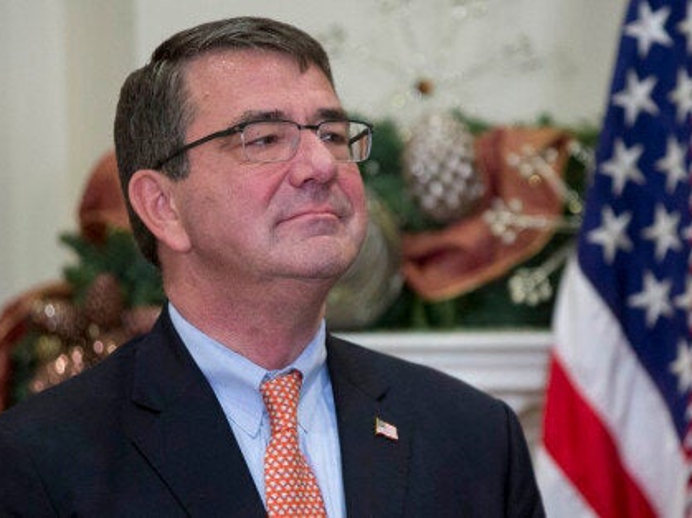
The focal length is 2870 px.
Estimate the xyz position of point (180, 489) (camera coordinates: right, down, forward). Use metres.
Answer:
(-0.19, 0.27, 3.38)

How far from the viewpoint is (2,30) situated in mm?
7545

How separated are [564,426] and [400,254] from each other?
0.62 metres

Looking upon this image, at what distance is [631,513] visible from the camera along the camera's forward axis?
653 cm

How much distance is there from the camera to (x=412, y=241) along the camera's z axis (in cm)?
698

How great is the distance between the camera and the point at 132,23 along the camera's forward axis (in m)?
7.64

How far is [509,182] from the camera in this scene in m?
6.98

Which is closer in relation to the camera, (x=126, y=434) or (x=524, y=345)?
(x=126, y=434)

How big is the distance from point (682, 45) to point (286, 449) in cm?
336

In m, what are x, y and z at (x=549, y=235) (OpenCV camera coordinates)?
(0.49, -0.06, 6.93)

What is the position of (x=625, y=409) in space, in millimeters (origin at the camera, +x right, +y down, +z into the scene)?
(640, 347, 6574)

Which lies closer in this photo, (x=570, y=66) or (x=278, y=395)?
(x=278, y=395)

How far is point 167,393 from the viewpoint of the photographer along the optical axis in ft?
11.6

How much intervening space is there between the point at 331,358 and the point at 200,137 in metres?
0.37

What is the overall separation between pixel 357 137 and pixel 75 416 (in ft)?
1.93

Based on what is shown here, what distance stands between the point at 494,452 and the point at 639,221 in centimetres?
287

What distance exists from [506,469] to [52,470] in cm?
75

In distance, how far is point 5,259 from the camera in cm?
758

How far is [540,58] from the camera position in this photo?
766cm

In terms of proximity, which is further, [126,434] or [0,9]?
[0,9]

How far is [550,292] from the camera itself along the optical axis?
23.2 ft
